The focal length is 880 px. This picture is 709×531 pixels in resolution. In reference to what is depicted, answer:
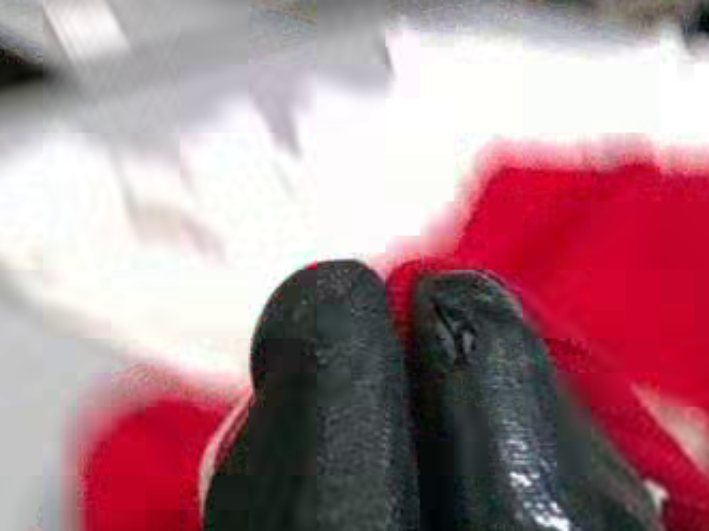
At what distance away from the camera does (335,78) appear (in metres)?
0.599

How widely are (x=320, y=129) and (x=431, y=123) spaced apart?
6.9 centimetres

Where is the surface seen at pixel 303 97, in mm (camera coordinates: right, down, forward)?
(-32, -102, 534)

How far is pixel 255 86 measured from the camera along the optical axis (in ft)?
1.918

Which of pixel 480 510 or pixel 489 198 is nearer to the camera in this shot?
pixel 480 510

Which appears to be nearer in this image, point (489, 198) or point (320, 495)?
point (320, 495)

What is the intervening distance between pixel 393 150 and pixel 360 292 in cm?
39.2

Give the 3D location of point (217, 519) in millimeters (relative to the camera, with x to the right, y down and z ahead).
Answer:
(-10, 18, 63)

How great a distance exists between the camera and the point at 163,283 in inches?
15.07

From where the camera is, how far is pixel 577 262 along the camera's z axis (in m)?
0.284

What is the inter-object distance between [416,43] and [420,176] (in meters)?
0.221

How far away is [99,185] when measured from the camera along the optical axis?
17.04 inches

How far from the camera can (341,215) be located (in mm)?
414

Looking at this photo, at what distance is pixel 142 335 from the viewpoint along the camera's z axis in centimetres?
36.1

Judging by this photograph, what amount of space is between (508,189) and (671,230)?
77 millimetres

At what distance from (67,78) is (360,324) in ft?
1.949

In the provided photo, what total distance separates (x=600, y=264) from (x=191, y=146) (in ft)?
0.831

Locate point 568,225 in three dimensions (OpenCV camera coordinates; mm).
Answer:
(74, -14, 310)

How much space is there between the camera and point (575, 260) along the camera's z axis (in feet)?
0.938

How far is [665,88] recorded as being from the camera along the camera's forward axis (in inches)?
21.99
